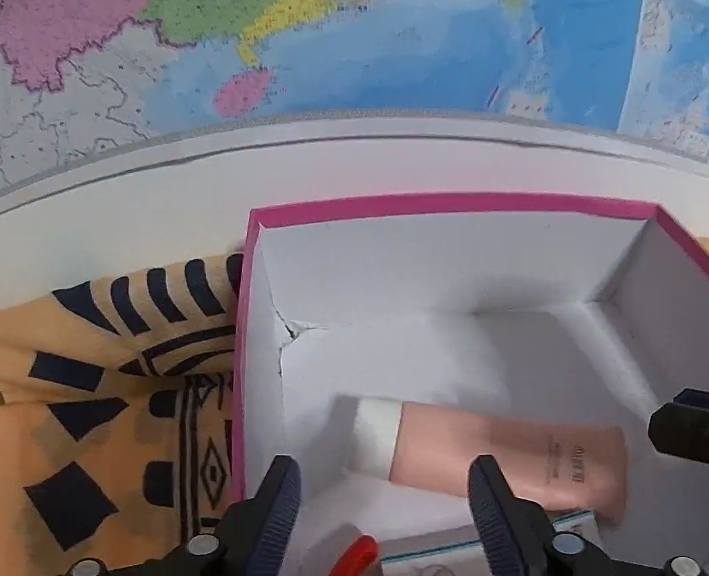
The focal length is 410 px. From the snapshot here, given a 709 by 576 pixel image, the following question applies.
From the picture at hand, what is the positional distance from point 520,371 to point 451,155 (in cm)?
15.7

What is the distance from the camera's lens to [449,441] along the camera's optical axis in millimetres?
195

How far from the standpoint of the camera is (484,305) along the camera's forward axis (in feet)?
0.986

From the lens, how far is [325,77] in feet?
0.762

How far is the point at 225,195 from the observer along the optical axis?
271 mm

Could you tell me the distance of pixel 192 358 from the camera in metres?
0.280

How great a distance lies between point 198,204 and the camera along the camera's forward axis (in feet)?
0.887

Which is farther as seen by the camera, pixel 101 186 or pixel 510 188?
pixel 510 188

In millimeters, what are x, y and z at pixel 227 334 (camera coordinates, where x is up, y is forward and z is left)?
(-32, 289, 92)

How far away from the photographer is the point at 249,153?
0.255m

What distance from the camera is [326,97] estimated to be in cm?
24.0

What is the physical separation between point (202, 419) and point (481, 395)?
185mm

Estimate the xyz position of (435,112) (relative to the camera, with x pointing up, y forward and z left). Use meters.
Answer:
(0.117, 0.253, -0.051)

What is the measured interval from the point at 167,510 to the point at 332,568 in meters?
0.110

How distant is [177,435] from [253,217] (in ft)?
0.484

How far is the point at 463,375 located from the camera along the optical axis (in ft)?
0.866

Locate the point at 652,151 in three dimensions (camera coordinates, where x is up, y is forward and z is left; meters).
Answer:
(0.131, 0.277, -0.249)

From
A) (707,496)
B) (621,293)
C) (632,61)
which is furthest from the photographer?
(621,293)

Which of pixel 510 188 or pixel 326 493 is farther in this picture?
pixel 510 188

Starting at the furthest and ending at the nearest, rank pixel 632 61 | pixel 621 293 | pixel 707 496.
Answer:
pixel 621 293
pixel 632 61
pixel 707 496

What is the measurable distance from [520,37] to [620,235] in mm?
163

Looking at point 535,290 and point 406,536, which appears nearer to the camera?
point 406,536

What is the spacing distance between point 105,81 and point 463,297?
289mm
